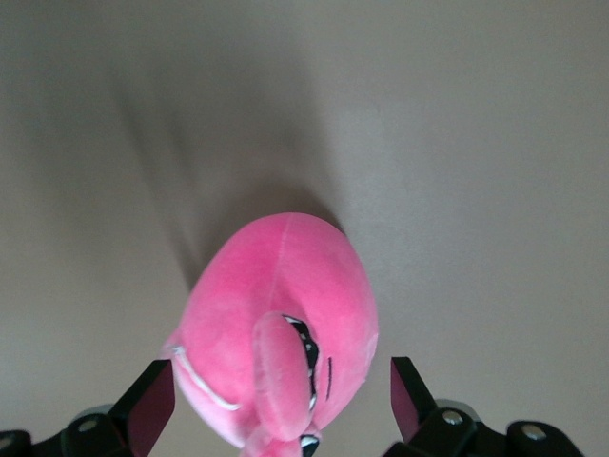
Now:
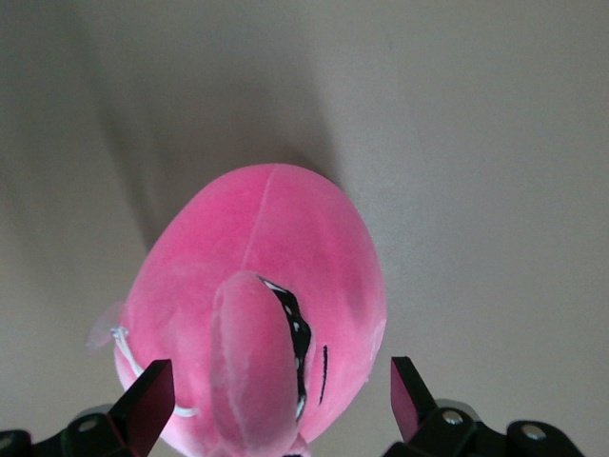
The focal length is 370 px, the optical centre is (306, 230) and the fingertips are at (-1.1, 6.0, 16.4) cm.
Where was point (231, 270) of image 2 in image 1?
[262, 306]
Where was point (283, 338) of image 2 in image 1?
[301, 357]
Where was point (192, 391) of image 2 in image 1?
[237, 392]
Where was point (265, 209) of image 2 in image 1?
[283, 258]
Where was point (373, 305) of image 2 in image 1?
[366, 324]
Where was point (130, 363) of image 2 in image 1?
[189, 373]
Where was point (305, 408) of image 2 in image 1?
[316, 403]
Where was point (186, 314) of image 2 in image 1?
[230, 338]
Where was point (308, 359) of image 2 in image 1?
[317, 368]
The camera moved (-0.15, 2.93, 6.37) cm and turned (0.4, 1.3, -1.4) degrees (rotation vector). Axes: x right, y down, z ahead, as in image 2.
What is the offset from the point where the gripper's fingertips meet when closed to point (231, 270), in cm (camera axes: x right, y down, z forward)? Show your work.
In image 1: (262, 306)
Lens distortion: small
With the camera's turn undone = (262, 306) rotated by (-0.4, -1.3, 1.4) degrees = (252, 308)
Shift in y = 308 - 270 = 38 px
Pixels from centre = 308 - 230 = 78 px
Depth = (focal length · move down - pixels from centre · move ahead) / shift = (370 · 2.93 - 78 · 6.37) / 38 = (1084.1 - 496.86) / 38 = 587.24 / 38 = 15.5 cm
Right of the camera = (x - centre x) · depth / focal length = (231 - 306) · 15.5 / 370 = -3.1 cm
Down from the camera = (y - centre y) · depth / focal length = (270 - 230) · 15.5 / 370 = 1.7 cm
Offset = (right, down, depth) - fingertips = (-3.1, 1.7, 15.5) - (-1.1, 6.0, 16.4) = (-2.0, -4.3, -0.9) cm
Between the fingers? no
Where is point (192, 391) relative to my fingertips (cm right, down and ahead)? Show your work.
In image 1: (237, 392)
Lens distortion: small
With the camera's turn undone = (237, 392) rotated by (-0.4, -1.3, 1.4) degrees = (224, 394)
Shift in x = 224 - 192 = 32 px
Pixels from centre = 224 - 306 = -82 px
Depth = (focal length · move right - pixels from centre · move ahead) / shift = (370 · (-0.15) - (-82) · 6.37) / 32 = (-55.5 - (-522.34)) / 32 = 466.84 / 32 = 14.6 cm
Right of the camera = (x - centre x) · depth / focal length = (192 - 306) · 14.6 / 370 = -4.5 cm
Down from the camera = (y - centre y) · depth / focal length = (391 - 230) · 14.6 / 370 = 6.4 cm
Offset = (right, down, depth) - fingertips = (-4.5, 6.4, 14.6) - (-1.1, 6.0, 16.4) = (-3.4, 0.4, -1.8) cm
Between the fingers? maybe
